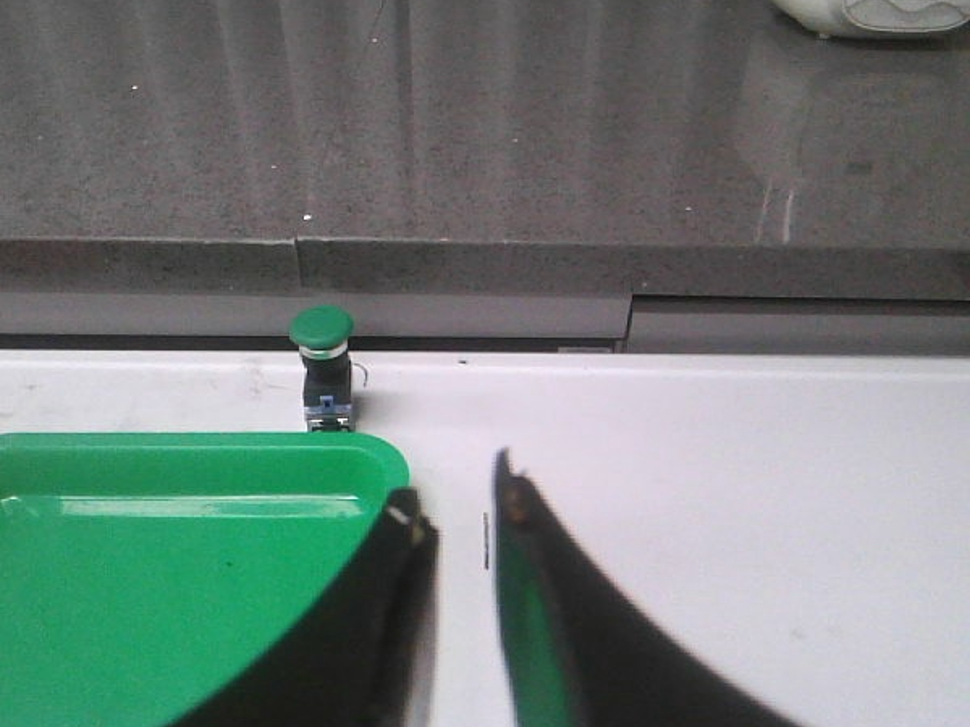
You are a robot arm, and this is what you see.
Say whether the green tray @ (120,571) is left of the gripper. yes
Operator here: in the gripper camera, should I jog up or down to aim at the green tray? down
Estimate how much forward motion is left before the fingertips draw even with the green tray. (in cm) 24.4 centimeters
